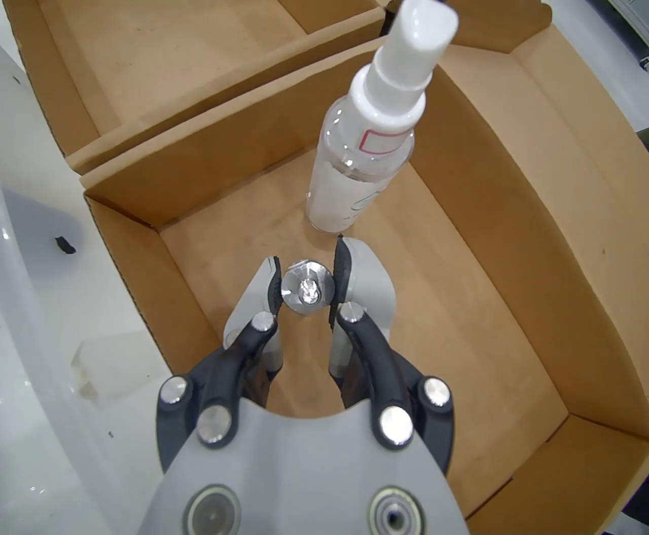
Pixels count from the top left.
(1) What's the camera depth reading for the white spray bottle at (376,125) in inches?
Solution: 3.0 in from the camera.
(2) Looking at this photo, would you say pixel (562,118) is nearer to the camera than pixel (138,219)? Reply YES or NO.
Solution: NO.
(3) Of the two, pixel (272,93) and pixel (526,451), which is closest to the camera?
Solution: Pixel (272,93) is closer.
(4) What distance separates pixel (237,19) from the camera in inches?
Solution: Around 8.2 in.
